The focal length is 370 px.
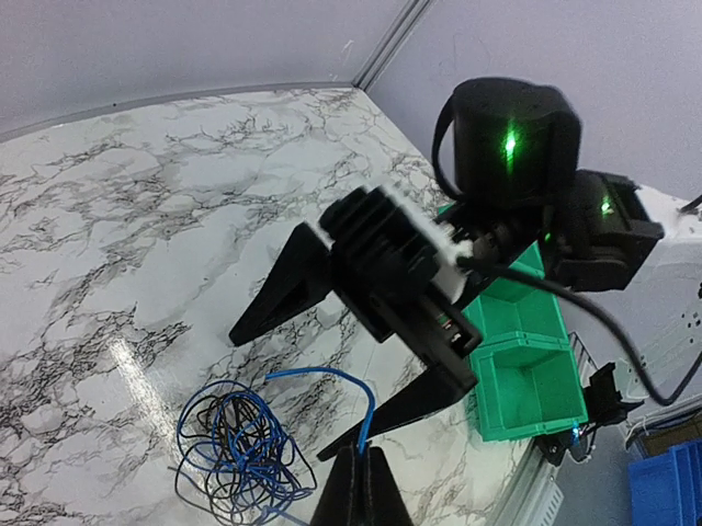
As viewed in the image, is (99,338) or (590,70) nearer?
(99,338)

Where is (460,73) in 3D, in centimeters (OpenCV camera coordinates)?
(20.4, -39.3, 65.0)

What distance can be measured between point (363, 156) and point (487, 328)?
343 mm

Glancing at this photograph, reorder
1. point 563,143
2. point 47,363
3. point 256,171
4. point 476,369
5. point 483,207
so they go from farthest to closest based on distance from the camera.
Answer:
1. point 256,171
2. point 476,369
3. point 47,363
4. point 483,207
5. point 563,143

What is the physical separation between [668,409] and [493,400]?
0.549 metres

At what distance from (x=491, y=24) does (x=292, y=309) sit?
0.662m

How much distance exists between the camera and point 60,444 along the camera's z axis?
8.23 inches

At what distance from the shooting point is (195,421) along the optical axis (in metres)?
0.282

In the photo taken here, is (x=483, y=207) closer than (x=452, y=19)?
Yes

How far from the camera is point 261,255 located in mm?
405

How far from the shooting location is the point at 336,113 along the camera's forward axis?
0.638 metres

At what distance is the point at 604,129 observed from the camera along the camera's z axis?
516mm

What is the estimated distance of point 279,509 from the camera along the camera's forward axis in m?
0.275

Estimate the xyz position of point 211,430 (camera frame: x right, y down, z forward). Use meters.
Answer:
(-0.127, 0.138, 0.284)

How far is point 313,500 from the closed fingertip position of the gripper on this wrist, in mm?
259

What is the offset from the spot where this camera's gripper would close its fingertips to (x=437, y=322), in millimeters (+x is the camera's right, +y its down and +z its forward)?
(39, -27, 89)

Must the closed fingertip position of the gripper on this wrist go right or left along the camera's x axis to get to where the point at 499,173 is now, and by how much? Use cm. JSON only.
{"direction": "right", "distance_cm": 7.3}

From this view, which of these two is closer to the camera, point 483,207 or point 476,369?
point 483,207

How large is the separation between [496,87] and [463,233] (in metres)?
0.090

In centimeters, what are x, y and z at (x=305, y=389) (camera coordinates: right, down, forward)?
(-5.2, 11.7, 35.1)

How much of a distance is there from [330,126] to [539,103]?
0.488 m

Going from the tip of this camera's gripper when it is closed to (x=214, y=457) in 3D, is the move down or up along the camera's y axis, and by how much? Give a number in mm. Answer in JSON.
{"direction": "down", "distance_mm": 107}

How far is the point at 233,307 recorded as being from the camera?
0.356 m

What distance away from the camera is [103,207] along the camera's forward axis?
1.080 ft

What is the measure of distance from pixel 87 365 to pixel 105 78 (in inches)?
14.40

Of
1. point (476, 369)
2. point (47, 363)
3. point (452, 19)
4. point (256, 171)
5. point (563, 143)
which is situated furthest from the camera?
point (452, 19)

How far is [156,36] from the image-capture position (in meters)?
0.366
